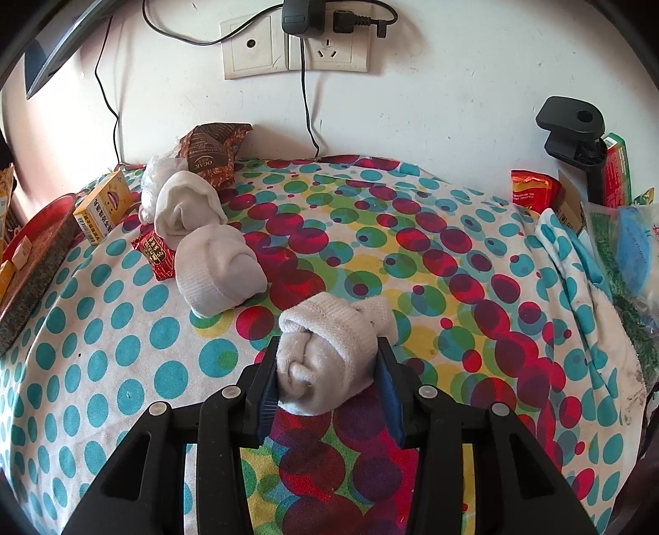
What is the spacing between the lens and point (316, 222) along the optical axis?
0.676 feet

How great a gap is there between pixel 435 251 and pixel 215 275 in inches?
6.17

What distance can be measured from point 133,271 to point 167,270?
2.01 inches

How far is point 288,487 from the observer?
0.086m

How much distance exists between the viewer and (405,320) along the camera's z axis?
0.146m

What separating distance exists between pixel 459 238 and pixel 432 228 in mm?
26

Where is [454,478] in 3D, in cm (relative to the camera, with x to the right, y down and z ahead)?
(2.9, 4.7, 4.0)

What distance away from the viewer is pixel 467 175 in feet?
0.835

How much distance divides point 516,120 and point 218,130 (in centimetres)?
34.4

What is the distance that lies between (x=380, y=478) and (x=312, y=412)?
0.156ft

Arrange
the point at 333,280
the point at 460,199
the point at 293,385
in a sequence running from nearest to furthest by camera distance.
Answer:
1. the point at 293,385
2. the point at 333,280
3. the point at 460,199

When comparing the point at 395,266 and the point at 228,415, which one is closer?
the point at 228,415

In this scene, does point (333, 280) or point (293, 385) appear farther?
point (333, 280)

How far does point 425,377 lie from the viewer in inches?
4.81

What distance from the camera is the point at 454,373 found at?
122 mm

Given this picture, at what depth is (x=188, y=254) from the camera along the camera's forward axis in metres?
0.120

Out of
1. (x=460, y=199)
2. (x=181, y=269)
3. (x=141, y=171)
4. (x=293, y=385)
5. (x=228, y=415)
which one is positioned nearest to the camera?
(x=228, y=415)

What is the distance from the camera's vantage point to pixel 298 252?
18.3cm

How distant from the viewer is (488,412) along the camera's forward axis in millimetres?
62

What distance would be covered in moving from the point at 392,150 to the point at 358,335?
0.244 m

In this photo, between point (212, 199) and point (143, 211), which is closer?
point (212, 199)

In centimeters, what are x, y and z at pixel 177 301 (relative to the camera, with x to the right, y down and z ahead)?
(-10.5, 1.5, 15.4)

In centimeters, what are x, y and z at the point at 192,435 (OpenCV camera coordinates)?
(-4.4, 5.0, 6.1)
